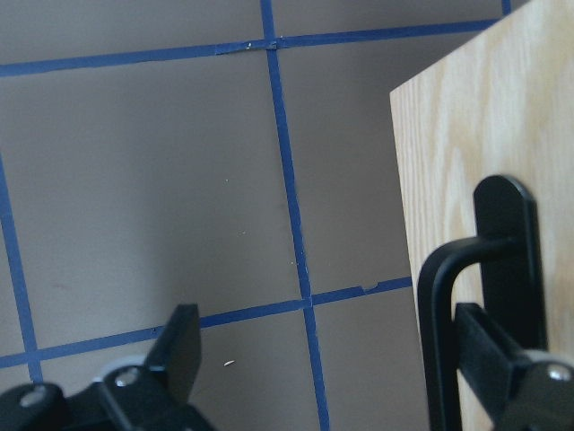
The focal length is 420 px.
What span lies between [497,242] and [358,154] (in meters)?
0.24

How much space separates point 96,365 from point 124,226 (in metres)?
0.12

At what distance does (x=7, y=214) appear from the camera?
0.35 metres

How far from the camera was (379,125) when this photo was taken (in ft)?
1.30

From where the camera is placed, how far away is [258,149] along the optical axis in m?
0.38

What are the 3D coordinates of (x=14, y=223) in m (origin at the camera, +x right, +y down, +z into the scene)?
(-0.232, 0.007, 0.348)

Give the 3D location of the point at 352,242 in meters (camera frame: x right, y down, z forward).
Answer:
(0.055, 0.027, 0.396)

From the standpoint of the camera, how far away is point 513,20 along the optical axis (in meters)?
0.17

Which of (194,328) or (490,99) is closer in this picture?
(194,328)

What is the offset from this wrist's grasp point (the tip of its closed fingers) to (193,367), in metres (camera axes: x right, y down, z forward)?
(-0.044, 0.011, -0.023)

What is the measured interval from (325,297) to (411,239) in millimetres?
150

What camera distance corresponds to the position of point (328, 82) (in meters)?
0.39

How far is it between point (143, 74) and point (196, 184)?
10.4cm

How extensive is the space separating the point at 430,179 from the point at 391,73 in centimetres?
19.6

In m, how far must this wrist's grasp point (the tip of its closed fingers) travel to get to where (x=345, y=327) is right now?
0.25

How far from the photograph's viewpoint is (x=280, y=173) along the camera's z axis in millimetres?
382

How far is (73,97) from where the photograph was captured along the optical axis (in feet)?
1.15

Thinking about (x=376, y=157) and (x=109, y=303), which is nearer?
(x=109, y=303)

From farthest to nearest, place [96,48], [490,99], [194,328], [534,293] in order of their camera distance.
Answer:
1. [96,48]
2. [490,99]
3. [534,293]
4. [194,328]

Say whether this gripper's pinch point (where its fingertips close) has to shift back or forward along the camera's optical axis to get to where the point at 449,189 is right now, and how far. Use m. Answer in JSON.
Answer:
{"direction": "forward", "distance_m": 0.061}

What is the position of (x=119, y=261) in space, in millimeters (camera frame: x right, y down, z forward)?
(-151, 41, 363)

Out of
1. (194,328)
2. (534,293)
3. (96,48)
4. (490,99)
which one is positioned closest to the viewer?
(194,328)

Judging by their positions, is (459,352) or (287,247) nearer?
(459,352)

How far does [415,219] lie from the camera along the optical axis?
0.839 ft

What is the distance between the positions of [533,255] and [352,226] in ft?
0.77

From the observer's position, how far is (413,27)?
1.306ft

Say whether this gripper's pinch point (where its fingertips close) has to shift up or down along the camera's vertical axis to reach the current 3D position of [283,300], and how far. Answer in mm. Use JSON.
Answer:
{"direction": "down", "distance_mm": 41}
